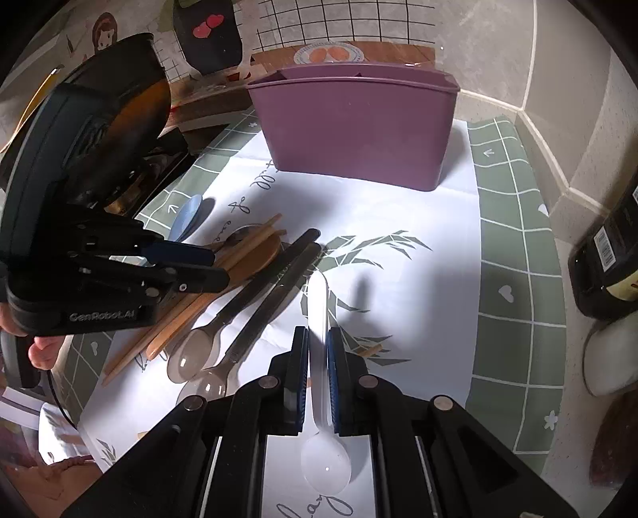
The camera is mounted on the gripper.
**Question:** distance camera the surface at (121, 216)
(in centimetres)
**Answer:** About 13 cm

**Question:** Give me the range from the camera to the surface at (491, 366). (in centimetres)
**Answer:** About 12 cm

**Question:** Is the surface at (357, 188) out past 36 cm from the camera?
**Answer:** No

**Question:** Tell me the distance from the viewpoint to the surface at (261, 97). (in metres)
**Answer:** About 0.18 m

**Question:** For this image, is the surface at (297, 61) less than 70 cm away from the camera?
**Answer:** Yes

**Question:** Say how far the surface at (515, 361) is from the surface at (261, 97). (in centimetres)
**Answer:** About 29 cm

